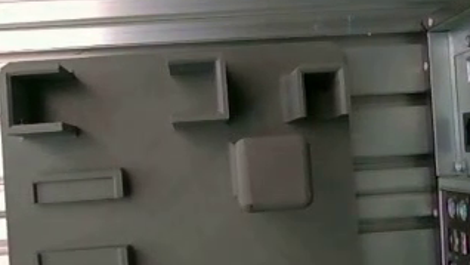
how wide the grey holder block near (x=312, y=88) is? 0.040 m
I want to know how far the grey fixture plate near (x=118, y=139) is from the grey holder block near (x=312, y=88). 0.123 m
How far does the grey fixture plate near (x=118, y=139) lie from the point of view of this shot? 0.365 m
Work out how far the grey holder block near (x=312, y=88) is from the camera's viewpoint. 0.358 m
